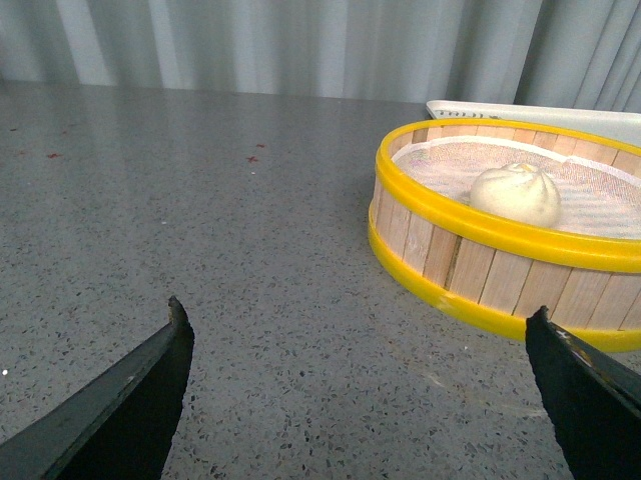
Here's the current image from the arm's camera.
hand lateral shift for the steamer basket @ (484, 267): right by 0.08 meters
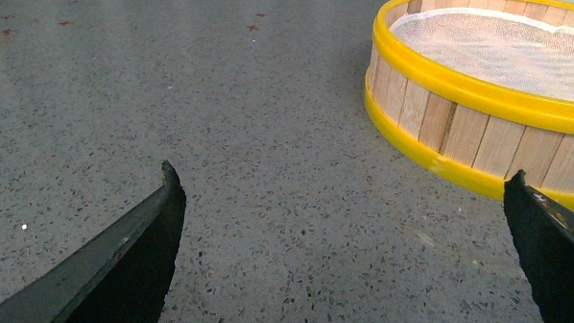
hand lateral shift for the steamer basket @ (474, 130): right by 0.08 meters
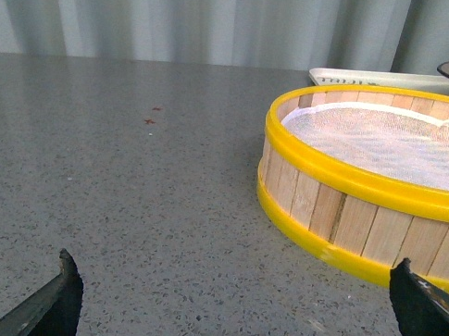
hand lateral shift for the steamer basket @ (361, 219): right by 0.08 meters
